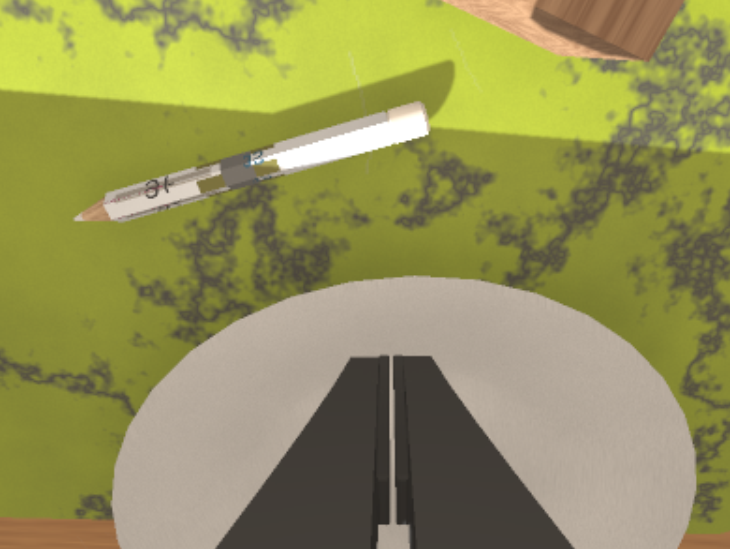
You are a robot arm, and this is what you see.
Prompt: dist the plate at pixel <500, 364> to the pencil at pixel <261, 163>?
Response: 0.103 m.

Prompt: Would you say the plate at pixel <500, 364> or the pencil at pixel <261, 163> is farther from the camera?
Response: The plate.

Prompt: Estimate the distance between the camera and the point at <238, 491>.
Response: 0.197 m.

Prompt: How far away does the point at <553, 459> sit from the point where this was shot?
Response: 0.193 m.

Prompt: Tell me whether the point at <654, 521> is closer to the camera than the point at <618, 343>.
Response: No.

